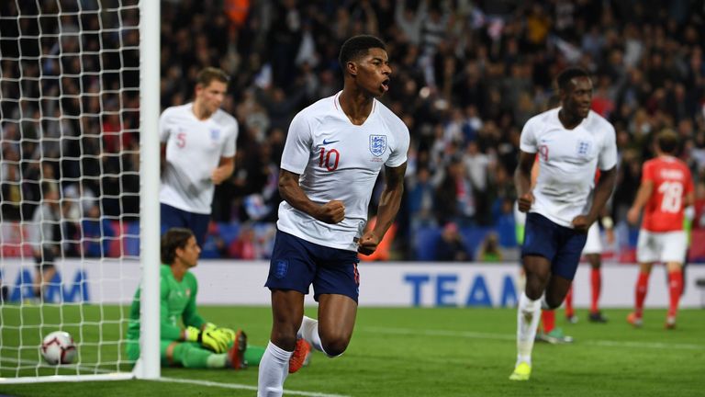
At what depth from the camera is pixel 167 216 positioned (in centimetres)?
2141

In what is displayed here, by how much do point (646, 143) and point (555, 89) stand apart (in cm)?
2335

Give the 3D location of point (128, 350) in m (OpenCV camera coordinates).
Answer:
(-1.94, 1.31, 19.81)

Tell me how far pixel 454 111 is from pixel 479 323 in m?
13.7

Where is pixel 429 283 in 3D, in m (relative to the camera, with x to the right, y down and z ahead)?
(1.30, 1.44, 38.81)

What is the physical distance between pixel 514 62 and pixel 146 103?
31.0m

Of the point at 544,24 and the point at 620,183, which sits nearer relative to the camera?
the point at 620,183

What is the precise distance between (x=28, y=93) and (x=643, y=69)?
1652cm

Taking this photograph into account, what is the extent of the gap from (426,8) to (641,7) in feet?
20.4

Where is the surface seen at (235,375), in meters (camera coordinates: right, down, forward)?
(-0.93, 1.41, 18.31)

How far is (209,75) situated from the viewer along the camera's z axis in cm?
2095

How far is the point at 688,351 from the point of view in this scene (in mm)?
22859

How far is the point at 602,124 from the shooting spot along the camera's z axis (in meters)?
18.6

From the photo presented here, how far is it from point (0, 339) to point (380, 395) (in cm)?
736

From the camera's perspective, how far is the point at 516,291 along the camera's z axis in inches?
1513

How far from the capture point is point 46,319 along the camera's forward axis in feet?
93.7

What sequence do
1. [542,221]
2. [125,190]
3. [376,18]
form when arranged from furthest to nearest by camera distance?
1. [376,18]
2. [125,190]
3. [542,221]

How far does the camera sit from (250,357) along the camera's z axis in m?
19.4

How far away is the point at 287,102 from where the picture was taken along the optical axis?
43.1 m

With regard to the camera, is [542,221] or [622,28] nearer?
[542,221]

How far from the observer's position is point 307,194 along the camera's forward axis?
42.7ft

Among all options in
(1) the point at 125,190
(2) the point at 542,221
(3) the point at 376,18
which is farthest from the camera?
(3) the point at 376,18

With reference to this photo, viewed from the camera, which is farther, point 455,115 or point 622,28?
point 622,28
